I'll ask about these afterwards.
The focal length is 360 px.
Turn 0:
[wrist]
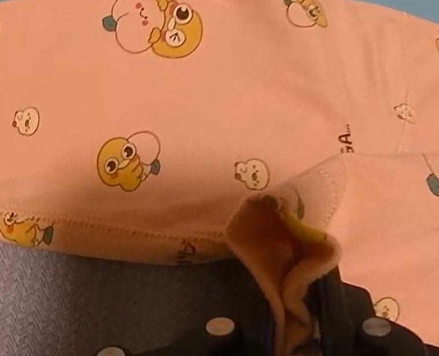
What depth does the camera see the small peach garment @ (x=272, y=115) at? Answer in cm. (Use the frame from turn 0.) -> 14.4
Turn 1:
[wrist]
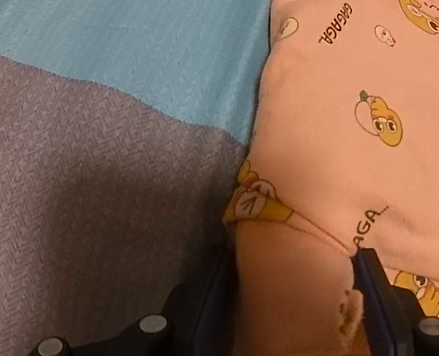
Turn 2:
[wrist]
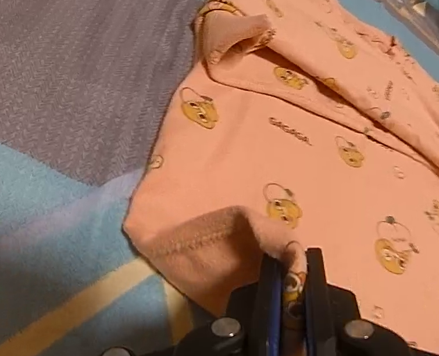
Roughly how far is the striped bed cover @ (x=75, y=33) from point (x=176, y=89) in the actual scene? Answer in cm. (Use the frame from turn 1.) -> 5.3
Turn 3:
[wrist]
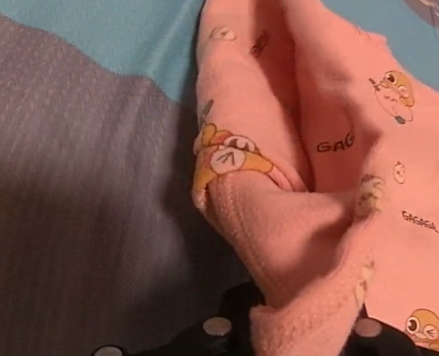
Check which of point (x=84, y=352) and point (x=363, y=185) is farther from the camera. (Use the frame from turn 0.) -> point (x=363, y=185)
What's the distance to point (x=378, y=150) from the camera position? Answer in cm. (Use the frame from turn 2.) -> 26.6
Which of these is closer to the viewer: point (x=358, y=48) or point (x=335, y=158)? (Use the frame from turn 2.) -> point (x=335, y=158)
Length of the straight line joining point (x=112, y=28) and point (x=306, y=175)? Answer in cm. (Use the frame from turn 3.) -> 10.8
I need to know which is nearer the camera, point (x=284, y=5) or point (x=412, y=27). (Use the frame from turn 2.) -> point (x=284, y=5)
